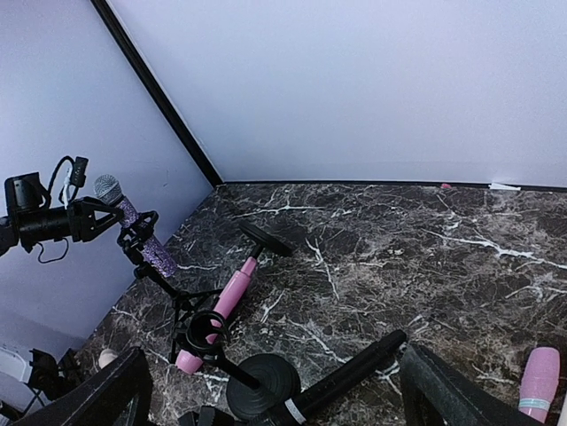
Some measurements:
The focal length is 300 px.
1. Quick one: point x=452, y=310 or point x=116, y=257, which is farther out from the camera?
point x=116, y=257
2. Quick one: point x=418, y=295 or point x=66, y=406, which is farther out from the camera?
point x=418, y=295
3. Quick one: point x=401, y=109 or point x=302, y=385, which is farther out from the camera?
point x=401, y=109
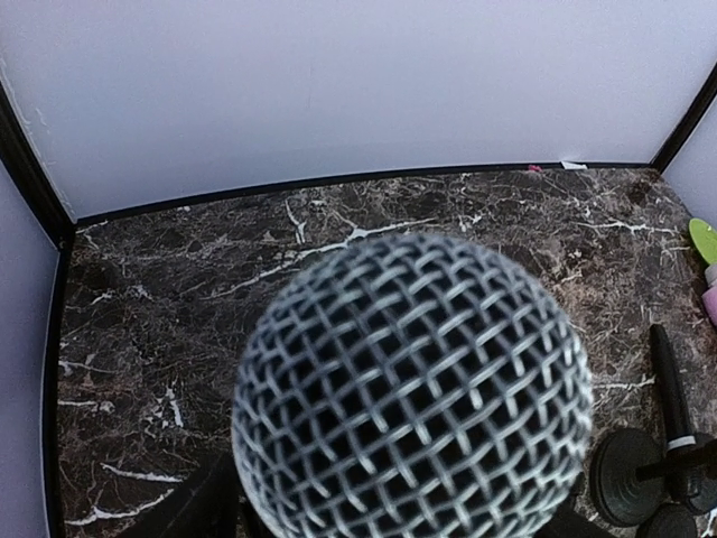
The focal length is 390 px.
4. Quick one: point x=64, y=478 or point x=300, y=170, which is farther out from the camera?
point x=300, y=170
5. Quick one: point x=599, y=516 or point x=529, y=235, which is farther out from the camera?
point x=529, y=235
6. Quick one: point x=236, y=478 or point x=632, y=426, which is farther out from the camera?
point x=632, y=426
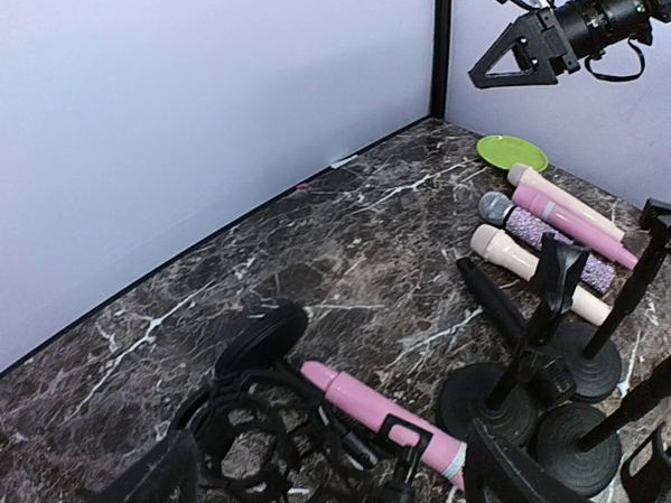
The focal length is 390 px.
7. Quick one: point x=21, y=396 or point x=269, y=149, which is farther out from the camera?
point x=269, y=149
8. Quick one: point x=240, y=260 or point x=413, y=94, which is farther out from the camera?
point x=413, y=94
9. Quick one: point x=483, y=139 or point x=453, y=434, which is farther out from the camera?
point x=483, y=139
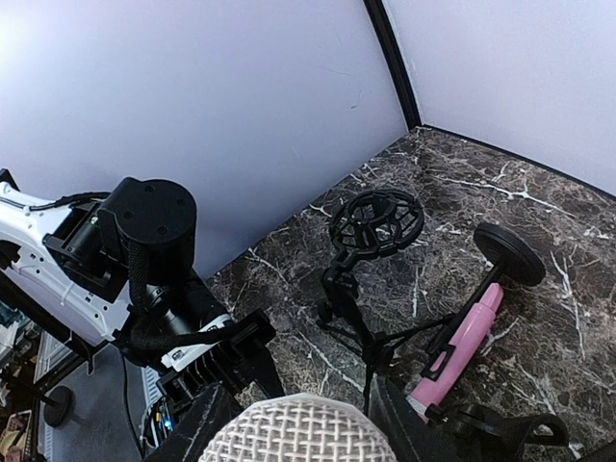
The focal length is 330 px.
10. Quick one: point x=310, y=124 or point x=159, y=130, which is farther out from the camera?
point x=310, y=124
